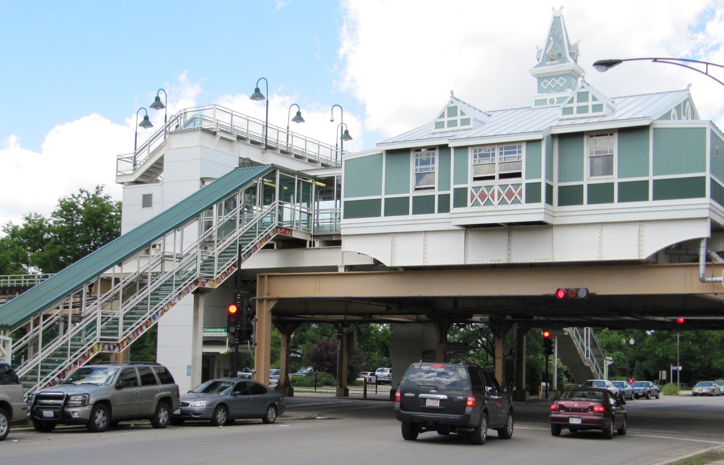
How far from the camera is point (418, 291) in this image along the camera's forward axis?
28.1m

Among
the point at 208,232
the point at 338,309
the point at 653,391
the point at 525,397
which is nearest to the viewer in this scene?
the point at 208,232

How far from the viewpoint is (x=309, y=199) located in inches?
1394

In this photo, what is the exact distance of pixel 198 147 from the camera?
42.2 metres

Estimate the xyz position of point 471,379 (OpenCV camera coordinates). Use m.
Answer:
(2.52, 3.40, 17.81)

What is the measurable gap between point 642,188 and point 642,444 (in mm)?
8308

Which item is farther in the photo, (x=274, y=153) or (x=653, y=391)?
(x=653, y=391)

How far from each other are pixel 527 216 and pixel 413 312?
13.3 m

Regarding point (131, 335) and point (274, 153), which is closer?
point (131, 335)

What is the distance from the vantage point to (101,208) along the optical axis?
65.2 metres

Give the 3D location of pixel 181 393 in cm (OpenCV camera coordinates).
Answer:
(-885, 790, 3784)

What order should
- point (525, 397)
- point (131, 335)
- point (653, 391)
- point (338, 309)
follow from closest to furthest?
1. point (131, 335)
2. point (338, 309)
3. point (525, 397)
4. point (653, 391)

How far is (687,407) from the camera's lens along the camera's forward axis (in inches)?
1740

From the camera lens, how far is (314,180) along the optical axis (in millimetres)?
35688

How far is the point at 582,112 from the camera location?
87.8 feet

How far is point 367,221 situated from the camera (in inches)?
1141

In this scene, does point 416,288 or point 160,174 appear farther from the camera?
point 160,174

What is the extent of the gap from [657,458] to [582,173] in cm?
1130

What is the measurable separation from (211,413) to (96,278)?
6659 mm

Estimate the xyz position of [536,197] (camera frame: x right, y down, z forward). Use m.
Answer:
(5.65, -1.14, 24.97)

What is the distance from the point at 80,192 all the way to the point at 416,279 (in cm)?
4750

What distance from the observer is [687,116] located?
29.3 metres

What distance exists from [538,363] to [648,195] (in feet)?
102
